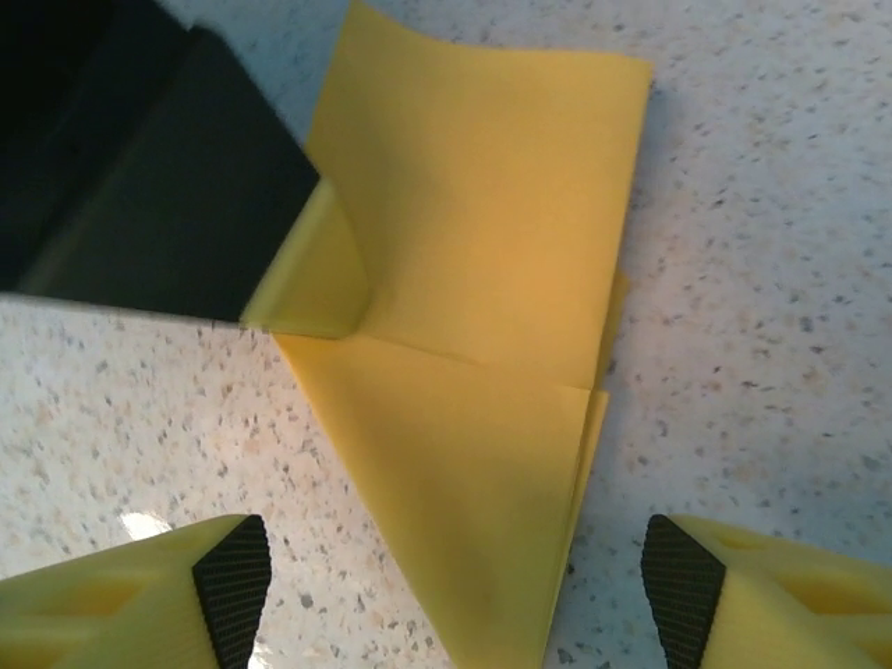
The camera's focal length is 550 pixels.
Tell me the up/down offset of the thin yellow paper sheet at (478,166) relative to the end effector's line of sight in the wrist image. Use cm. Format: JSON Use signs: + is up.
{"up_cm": 4.6}
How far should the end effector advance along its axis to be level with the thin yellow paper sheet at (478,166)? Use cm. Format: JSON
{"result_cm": 10.6}
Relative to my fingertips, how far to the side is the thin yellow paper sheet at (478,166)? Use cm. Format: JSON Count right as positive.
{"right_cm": 0.8}
